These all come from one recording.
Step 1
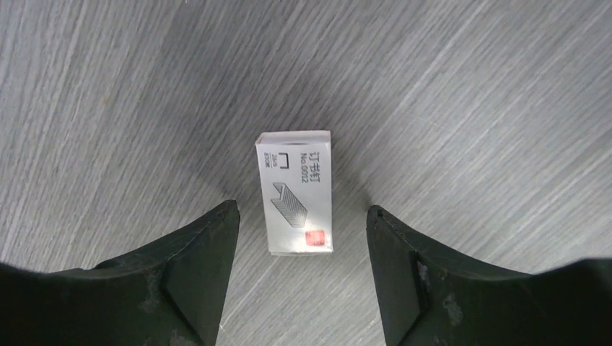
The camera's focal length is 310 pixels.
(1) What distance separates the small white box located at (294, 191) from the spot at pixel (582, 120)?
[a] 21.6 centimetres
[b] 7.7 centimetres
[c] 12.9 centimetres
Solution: c
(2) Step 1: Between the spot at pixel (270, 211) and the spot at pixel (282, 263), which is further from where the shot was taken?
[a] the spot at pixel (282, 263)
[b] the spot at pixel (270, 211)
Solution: a
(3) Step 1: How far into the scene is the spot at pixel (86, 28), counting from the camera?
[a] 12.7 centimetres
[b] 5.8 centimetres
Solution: a
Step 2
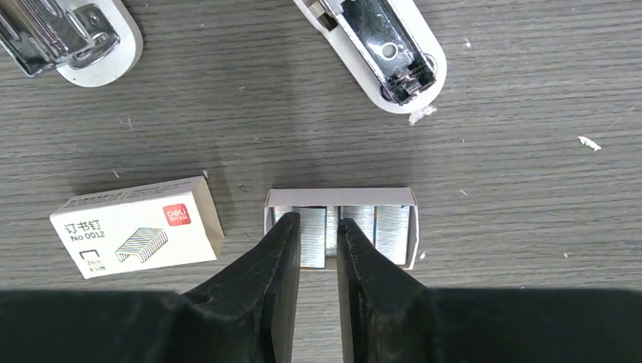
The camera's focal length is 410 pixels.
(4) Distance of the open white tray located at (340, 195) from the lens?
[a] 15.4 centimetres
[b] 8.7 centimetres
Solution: a
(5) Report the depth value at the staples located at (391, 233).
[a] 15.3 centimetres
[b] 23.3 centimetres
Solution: a
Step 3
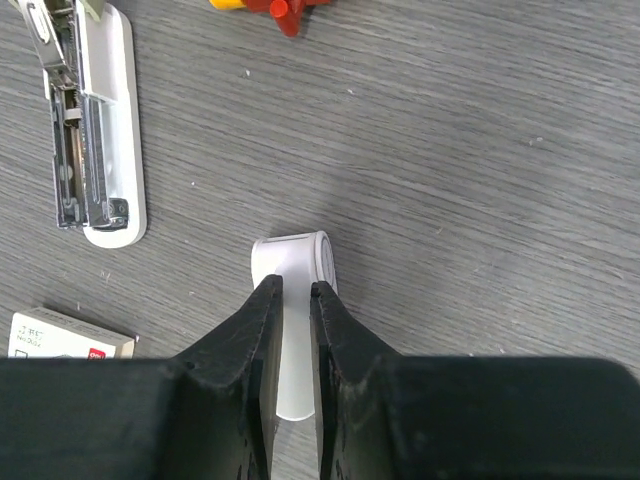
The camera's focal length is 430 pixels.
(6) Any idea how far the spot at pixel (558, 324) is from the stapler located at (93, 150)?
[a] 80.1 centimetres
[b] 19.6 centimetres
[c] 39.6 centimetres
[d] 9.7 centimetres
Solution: b
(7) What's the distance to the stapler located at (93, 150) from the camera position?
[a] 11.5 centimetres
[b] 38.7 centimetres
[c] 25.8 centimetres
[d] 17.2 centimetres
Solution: d
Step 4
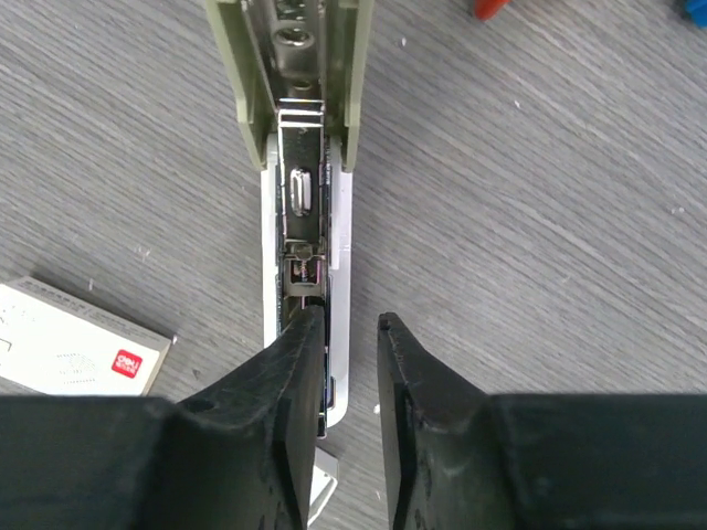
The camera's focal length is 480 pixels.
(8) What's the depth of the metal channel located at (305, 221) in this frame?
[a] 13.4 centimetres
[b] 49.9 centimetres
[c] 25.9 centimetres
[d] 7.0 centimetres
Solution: a
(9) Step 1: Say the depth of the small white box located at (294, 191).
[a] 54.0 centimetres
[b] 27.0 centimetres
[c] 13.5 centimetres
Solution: c
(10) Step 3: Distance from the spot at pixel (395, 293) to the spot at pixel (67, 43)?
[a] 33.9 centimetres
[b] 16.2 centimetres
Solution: b
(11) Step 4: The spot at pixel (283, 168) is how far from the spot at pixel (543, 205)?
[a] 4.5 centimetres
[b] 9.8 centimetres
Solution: b
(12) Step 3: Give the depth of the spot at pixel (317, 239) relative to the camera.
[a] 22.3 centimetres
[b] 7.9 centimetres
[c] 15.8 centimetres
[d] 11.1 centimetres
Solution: c
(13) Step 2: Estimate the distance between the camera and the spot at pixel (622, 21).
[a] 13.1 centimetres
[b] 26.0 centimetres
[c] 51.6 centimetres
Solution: a
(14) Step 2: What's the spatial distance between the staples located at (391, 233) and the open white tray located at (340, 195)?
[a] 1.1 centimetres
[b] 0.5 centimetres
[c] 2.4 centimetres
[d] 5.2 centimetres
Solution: c
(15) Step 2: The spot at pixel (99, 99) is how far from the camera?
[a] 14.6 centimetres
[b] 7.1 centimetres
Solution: a
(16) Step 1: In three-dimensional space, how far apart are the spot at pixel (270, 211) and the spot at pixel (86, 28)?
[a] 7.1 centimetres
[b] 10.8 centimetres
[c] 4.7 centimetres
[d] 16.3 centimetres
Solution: b
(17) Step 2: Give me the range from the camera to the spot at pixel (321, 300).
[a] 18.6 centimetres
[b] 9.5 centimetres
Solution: a
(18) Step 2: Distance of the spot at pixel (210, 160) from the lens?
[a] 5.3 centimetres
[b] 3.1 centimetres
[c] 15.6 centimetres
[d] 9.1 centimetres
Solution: c
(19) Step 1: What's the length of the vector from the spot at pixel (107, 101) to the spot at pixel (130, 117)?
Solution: 1.1 centimetres.
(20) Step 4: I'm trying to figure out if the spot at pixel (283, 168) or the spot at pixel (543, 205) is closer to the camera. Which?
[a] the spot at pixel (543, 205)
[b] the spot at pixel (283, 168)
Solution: b
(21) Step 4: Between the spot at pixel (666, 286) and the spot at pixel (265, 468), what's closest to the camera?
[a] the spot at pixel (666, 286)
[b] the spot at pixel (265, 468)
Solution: b
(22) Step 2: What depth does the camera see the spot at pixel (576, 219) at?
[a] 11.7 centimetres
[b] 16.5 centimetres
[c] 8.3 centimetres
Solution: b
